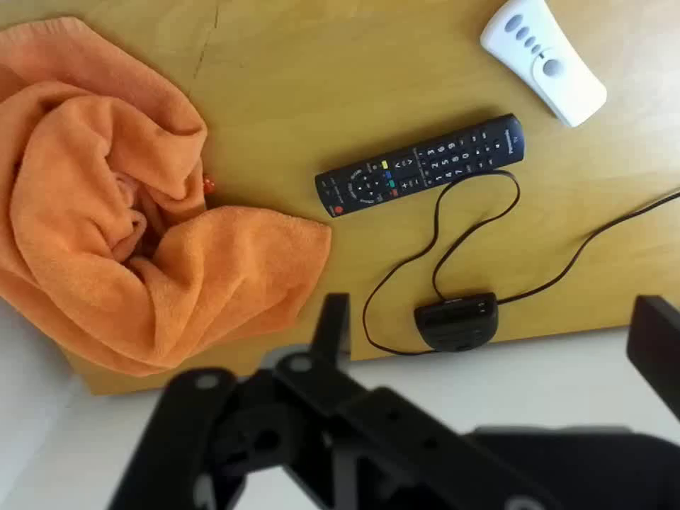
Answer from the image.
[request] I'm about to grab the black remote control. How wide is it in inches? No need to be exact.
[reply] about 2 in
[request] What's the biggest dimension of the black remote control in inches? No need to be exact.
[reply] about 8 in
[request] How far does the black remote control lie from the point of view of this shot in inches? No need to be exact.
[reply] about 20 in
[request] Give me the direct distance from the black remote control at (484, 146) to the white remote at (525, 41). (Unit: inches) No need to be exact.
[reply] about 4 in
